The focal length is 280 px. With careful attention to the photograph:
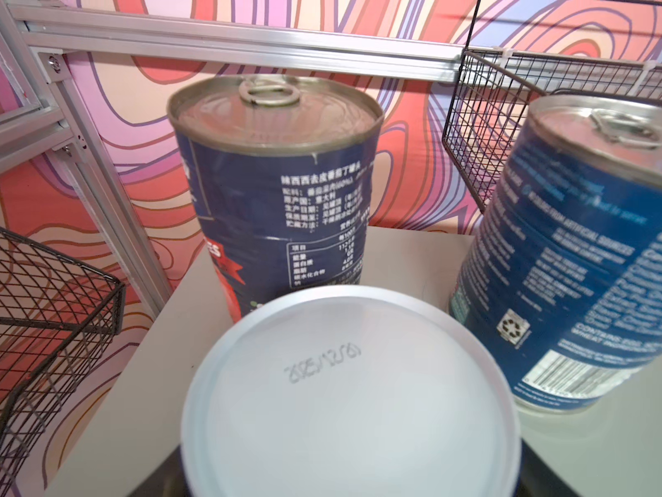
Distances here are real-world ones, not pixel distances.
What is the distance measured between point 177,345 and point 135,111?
12.93 inches

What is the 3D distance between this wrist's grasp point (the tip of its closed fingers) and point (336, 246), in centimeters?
5.2

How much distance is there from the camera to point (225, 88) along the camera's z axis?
0.371ft

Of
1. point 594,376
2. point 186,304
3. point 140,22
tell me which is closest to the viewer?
point 594,376

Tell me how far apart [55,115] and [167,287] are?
0.296 metres

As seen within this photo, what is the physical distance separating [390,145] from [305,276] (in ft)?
1.020

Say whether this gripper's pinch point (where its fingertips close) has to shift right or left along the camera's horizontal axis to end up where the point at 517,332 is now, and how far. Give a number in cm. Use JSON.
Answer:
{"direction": "right", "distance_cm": 7.2}

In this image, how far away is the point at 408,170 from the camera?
391 millimetres

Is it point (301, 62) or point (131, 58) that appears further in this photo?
point (131, 58)

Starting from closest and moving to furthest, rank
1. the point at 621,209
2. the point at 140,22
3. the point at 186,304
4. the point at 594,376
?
the point at 621,209 → the point at 594,376 → the point at 186,304 → the point at 140,22

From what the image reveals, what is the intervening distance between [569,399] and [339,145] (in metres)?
0.142

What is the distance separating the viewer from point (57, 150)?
331mm

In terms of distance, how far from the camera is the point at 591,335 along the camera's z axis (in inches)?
3.64

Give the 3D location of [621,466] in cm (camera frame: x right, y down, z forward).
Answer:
(12.7, 8.9, 11.3)

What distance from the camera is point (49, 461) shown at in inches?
14.56

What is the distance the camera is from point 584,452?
0.117 m

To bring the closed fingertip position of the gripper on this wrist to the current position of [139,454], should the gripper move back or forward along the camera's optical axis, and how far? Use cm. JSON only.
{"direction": "forward", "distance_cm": 2.5}

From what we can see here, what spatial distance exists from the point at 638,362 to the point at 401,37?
328mm

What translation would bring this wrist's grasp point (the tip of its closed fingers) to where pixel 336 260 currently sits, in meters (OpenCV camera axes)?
(-0.004, -0.045, 0.017)

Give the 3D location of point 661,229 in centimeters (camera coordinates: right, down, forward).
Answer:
(8.8, -0.5, 6.8)

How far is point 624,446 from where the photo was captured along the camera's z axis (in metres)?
0.118

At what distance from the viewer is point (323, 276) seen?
114 millimetres

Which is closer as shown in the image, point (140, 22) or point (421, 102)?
point (140, 22)

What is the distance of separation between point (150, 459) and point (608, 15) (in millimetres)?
511

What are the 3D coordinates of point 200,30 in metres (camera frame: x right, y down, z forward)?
(-0.127, -0.200, 0.279)

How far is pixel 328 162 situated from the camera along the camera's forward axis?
84mm

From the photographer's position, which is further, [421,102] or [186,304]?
[421,102]
